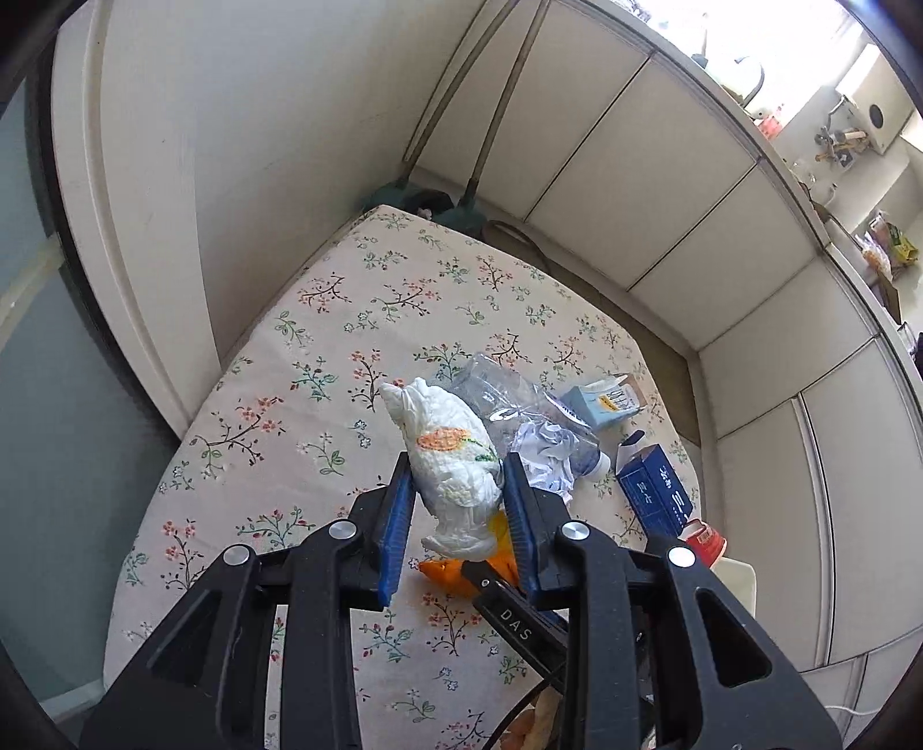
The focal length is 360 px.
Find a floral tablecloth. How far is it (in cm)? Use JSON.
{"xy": [323, 322], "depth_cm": 31.0}
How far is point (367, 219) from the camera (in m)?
0.419
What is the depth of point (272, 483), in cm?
22.6
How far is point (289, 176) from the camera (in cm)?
39.8
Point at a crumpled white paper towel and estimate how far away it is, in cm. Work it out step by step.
Pixel: (450, 455)
Opposite edges: (413, 477), (496, 454)
Size in the image = sqrt((496 - 413)^2 + (477 - 454)^2) = 86 px
Real size: about 2.8 cm
Distance = focal length * real size / size in the image = 360 * 2.8 / 86 = 11.7 cm
